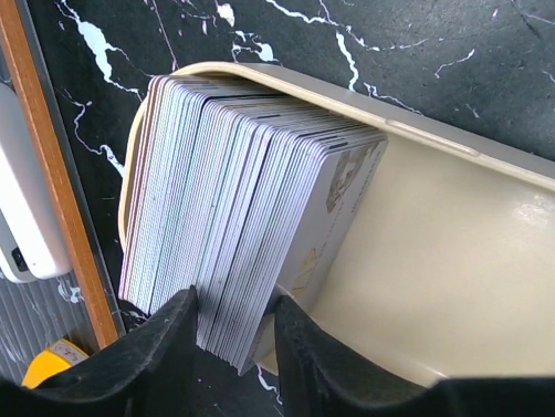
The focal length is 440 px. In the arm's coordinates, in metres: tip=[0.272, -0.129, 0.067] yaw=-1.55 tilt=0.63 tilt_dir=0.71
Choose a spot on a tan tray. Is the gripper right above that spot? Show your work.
Tan tray: pixel (466, 272)
Where the gripper would land: (235, 300)
Offset right in the image: about 0.072 m
Offset up in the image: about 0.005 m
Image right, in the arm's axes = (cos(yaw), sin(yaw)) = (cos(-1.55), sin(-1.55)) = (0.021, -1.000)
Image up, in the arm's axes = (-sin(yaw), cos(yaw)) = (1.000, 0.021)
Move = offset right * image right + offset up * image up = 0.072 * (0.021, -1.000) + 0.005 * (1.000, 0.021) = (0.007, -0.072) m
Goal = tip + move = (0.272, -0.129) + (0.007, -0.072) = (0.279, -0.201) m
Length of the move = sqrt(0.007^2 + (-0.072)^2) = 0.072 m
Lined up (within 0.02 m)? 0.072 >= 0.02, so no
